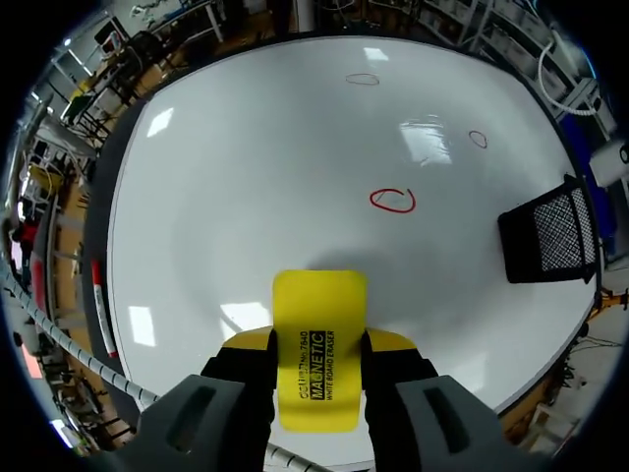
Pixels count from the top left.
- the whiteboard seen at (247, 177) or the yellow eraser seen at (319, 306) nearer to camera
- the yellow eraser
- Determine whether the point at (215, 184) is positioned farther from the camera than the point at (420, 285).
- yes
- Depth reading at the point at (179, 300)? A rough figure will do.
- around 155 mm
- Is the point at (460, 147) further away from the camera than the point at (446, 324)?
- yes
